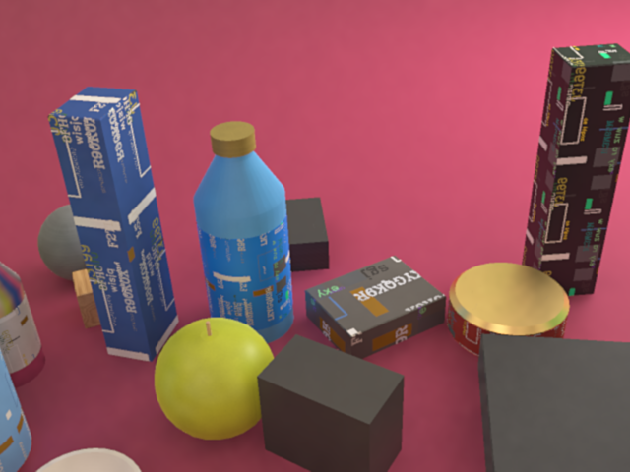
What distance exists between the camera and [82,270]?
1.948ft

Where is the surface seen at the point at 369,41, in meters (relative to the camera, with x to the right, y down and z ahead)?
(0.083, -0.296, 1.131)

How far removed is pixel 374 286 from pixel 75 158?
0.24 meters

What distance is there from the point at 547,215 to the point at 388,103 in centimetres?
41.4

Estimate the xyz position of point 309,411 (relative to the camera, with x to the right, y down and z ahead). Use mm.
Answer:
(-3, 102, 431)

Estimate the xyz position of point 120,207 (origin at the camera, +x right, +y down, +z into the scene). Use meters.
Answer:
(-0.126, -0.018, 0.477)

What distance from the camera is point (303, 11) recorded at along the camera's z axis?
1280 mm

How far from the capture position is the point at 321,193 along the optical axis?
0.75 m

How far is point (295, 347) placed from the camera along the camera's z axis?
46.2 centimetres

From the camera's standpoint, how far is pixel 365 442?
16.43 inches

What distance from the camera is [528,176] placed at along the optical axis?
76.3 centimetres

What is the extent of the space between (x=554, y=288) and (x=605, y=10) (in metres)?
0.82

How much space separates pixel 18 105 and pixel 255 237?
2.024 feet

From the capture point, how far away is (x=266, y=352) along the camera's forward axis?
18.59 inches

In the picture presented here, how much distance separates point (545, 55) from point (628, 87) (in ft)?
1.90

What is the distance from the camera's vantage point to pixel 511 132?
33.46 inches

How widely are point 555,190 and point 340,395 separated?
0.765 ft

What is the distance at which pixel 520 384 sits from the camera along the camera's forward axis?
0.47m
